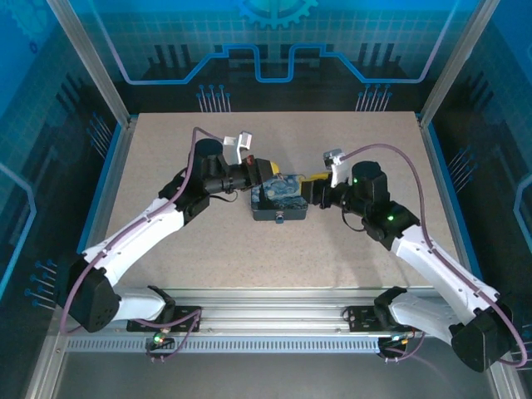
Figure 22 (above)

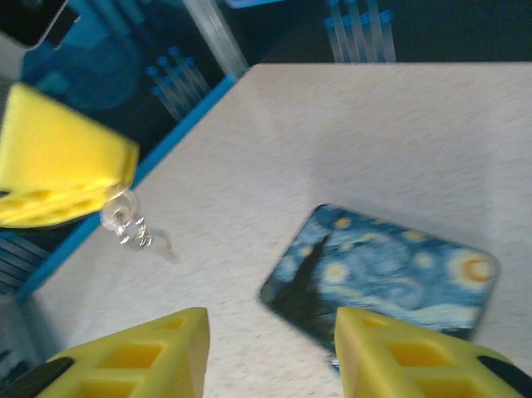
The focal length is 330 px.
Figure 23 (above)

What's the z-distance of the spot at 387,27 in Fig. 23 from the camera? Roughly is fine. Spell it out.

Fifty-five centimetres.

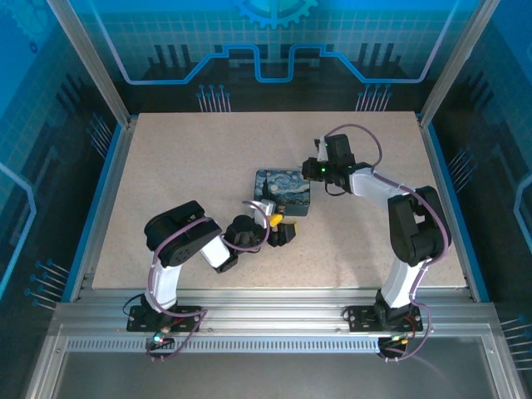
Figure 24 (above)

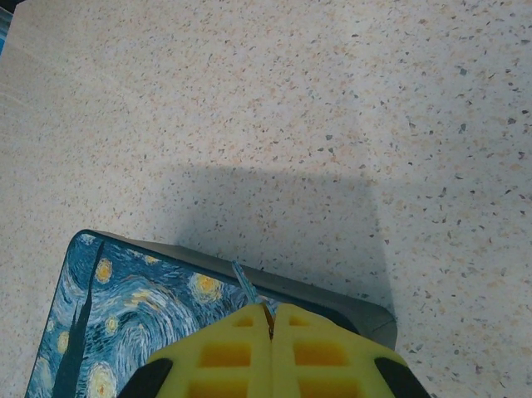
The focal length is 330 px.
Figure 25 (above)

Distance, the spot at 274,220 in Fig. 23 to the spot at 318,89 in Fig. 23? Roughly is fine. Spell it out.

Thirty-one centimetres.

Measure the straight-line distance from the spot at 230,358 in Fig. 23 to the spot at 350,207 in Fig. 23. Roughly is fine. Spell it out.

Twenty-four centimetres.

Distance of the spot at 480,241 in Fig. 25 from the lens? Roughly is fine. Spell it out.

Fifteen centimetres.

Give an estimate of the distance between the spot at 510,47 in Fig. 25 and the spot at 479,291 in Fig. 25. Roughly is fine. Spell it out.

Twelve centimetres.

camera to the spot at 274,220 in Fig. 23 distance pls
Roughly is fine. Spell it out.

Forty-seven centimetres.

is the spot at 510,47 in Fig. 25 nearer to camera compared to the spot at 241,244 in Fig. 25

Yes.

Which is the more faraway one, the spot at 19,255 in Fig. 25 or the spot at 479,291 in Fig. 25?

The spot at 19,255 in Fig. 25.

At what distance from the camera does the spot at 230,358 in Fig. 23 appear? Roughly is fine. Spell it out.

Thirty-seven centimetres.

